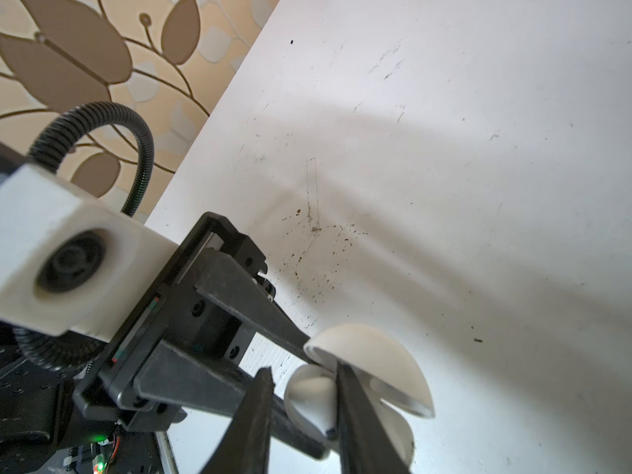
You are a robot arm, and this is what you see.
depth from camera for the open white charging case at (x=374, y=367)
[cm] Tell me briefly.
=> 9.1 cm from the camera.
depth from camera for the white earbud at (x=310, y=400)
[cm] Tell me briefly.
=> 9.0 cm from the camera.
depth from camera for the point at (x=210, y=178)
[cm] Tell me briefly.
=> 40.3 cm from the camera.
